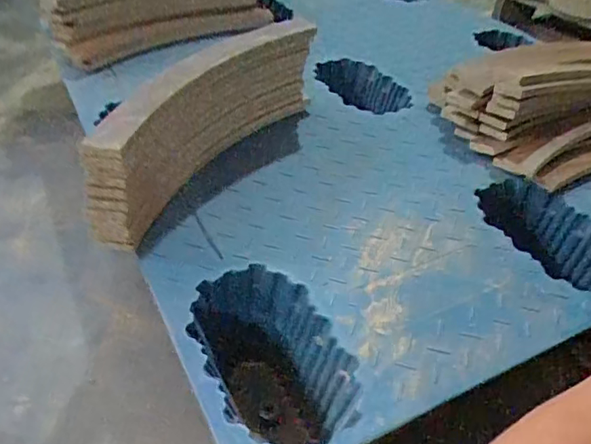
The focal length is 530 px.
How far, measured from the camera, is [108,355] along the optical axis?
27.32 inches

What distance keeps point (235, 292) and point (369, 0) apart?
0.86m

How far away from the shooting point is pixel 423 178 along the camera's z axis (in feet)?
2.55

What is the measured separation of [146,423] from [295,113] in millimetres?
544

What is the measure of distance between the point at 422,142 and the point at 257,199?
295mm

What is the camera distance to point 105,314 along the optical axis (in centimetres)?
74.5

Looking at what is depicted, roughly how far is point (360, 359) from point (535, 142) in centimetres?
47.1

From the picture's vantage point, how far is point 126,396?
651 mm

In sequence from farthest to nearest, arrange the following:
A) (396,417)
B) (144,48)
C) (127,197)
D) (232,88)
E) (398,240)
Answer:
1. (144,48)
2. (232,88)
3. (398,240)
4. (127,197)
5. (396,417)

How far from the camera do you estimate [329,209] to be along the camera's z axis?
28.12 inches

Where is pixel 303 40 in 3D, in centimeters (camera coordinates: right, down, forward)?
(1.3, -28.0, 82.1)

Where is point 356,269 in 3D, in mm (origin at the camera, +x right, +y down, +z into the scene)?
(72, 56, 635)

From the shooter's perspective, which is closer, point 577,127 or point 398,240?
point 398,240

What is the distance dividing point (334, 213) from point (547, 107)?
0.38 m

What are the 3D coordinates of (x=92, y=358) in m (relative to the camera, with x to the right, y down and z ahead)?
(-0.263, 0.177, 0.689)

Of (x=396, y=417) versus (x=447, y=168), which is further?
(x=447, y=168)

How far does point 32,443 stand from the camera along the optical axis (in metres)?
0.60

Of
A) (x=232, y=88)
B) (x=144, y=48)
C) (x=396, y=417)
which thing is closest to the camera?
(x=396, y=417)

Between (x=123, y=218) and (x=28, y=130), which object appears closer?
(x=123, y=218)

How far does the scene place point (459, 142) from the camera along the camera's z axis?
2.739 ft

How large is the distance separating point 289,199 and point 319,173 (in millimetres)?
77

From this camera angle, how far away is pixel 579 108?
32.53 inches

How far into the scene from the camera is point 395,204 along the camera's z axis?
741mm
